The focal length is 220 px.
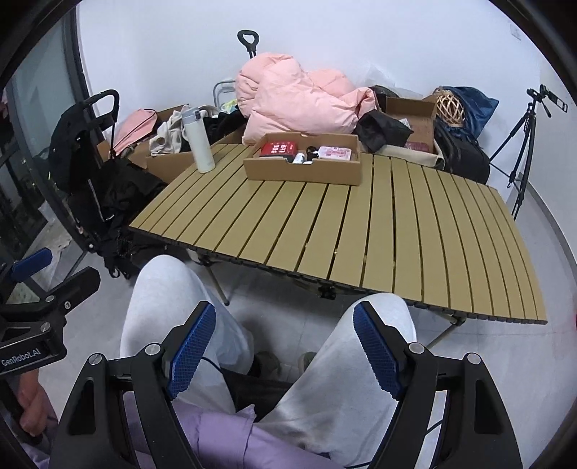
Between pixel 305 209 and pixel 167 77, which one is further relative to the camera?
pixel 167 77

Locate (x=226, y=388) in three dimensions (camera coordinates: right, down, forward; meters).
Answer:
(-0.098, 0.242, 0.306)

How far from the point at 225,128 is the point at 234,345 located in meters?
0.879

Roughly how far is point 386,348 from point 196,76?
1.633 m

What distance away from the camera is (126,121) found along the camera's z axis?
1.108 meters

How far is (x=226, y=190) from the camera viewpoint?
0.592 meters

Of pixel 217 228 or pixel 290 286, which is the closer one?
pixel 217 228

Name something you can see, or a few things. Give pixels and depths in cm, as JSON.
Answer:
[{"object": "shallow cardboard tray", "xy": [303, 173], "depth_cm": 55.4}, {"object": "slatted table", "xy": [397, 231], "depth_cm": 42.8}, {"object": "white flask", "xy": [198, 143], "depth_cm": 60.6}]

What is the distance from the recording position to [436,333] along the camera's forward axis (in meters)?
0.679

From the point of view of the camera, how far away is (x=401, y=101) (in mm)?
609

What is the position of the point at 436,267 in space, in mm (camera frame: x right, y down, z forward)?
(295, 46, 356)

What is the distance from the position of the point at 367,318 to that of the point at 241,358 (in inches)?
18.28

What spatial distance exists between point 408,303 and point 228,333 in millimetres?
362

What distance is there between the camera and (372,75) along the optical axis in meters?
0.816

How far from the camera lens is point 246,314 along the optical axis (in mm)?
851

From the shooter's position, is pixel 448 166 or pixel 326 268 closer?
pixel 326 268

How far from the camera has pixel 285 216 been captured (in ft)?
1.610

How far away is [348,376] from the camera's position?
0.231 m
